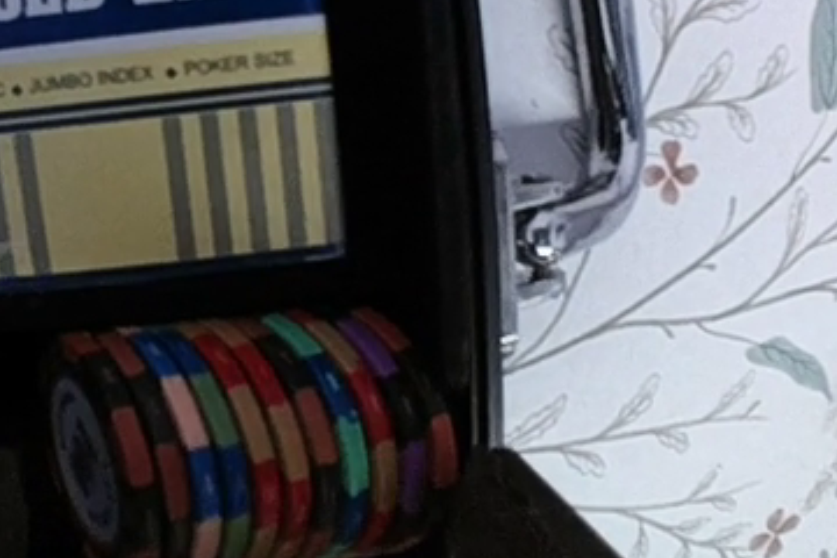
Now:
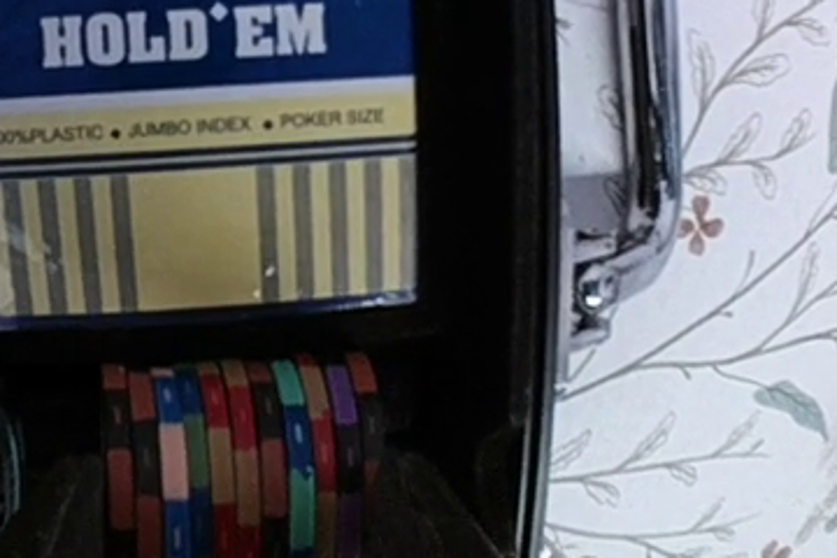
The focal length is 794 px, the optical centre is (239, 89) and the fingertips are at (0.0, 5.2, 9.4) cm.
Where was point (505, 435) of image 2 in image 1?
[449, 394]
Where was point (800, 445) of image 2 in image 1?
[802, 405]
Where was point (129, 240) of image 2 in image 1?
[37, 200]
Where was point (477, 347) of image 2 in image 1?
[408, 300]
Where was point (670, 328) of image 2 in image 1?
[647, 284]
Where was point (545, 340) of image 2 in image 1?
[484, 291]
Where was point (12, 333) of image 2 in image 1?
out of view
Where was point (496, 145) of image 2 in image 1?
[407, 80]
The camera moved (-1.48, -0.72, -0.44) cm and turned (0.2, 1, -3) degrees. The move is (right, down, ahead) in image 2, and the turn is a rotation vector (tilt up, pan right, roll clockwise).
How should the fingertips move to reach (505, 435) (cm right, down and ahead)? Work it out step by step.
In image 1: (449, 394)
Lens distortion: too large to triangulate
Depth by eye ≈ 10.3 cm
Right of the camera ≈ 3.9 cm
Down from the camera ≈ 5.0 cm
Offset = (right, down, depth) − fingertips = (3.9, 5.0, 10.3) − (0.0, 5.2, 9.4) = (3.9, -0.2, 0.9) cm
Would closing now pinch that exact spot? maybe
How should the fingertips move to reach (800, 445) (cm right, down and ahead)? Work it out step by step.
In image 1: (802, 405)
Lens distortion: too large to triangulate
Depth by eye ≈ 14.7 cm
Right of the camera ≈ 13.7 cm
Down from the camera ≈ 8.7 cm
Offset = (right, down, depth) − fingertips = (13.7, 8.7, 14.7) − (0.0, 5.2, 9.4) = (13.7, 3.5, 5.3) cm
Would closing now pinch that exact spot? no
